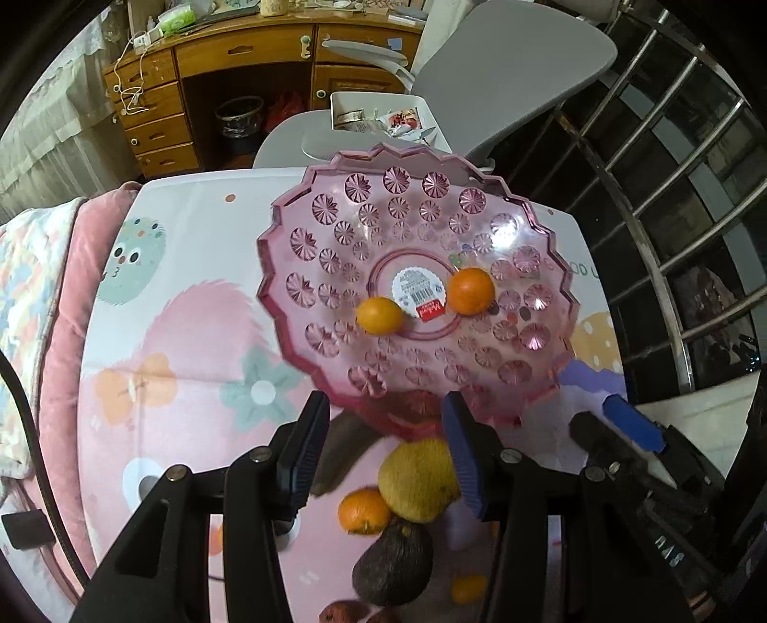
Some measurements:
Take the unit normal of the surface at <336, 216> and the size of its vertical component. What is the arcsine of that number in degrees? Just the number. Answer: 47
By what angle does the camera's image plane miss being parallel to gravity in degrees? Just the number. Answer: 65
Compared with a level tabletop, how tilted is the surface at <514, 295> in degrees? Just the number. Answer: 44
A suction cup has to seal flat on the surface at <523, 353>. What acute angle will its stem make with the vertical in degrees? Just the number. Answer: 48
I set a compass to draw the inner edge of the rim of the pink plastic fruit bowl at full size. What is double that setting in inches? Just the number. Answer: 10
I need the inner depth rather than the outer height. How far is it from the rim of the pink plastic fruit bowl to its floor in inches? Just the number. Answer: 3
